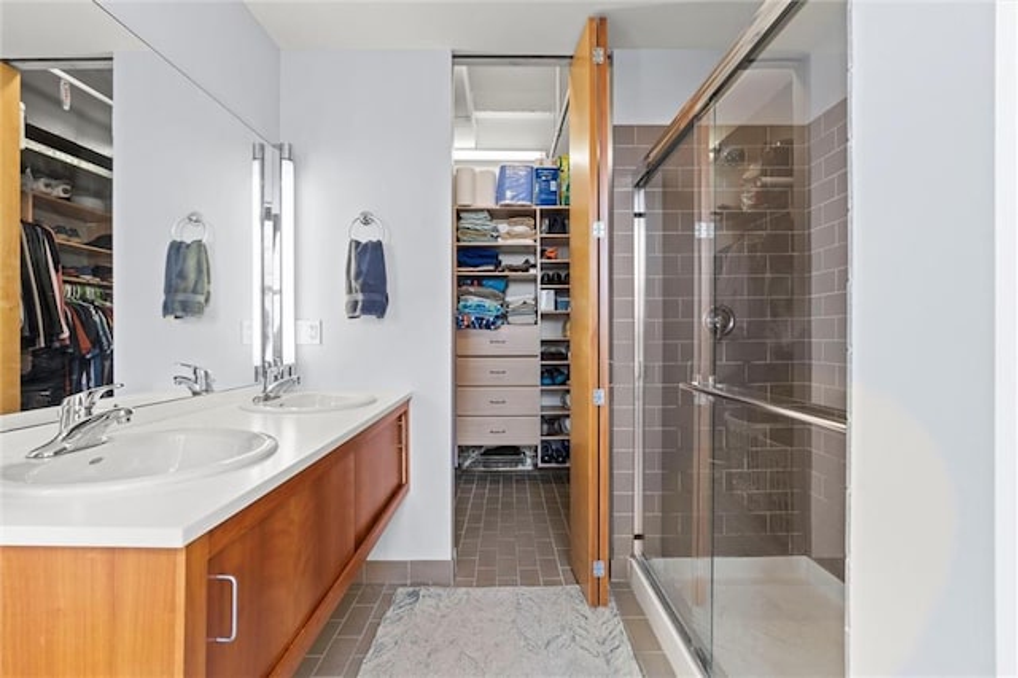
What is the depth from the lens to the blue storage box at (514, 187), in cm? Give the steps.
Opposite edges: (515, 164), (515, 205)
Actual span across the line of sight ≈ 29.9 cm
Span in the image = 205 − 164 = 41 px
Focal length ≈ 500 px
Depth = focal length × actual span ÷ span in the image = 500 × 29.9 ÷ 41 = 364.6 cm
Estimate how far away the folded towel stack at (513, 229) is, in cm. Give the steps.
Opposite edges: (497, 229), (536, 229)
Actual span across the line of sight ≈ 29.8 cm
Span in the image = 536 − 497 = 39 px
Depth = focal length × actual span ÷ span in the image = 500 × 29.8 ÷ 39 = 382.1 cm
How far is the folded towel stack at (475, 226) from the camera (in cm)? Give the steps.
Opposite edges: (456, 228), (497, 228)
Actual span across the line of sight ≈ 30.1 cm
Span in the image = 497 − 456 = 41 px
Depth = focal length × actual span ÷ span in the image = 500 × 30.1 ÷ 41 = 367.1 cm
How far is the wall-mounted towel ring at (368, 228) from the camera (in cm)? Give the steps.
Opposite edges: (348, 233), (387, 233)
Actual span across the line of sight ≈ 18.2 cm
Span in the image = 387 − 348 = 39 px
Depth = focal length × actual span ÷ span in the image = 500 × 18.2 ÷ 39 = 233.3 cm
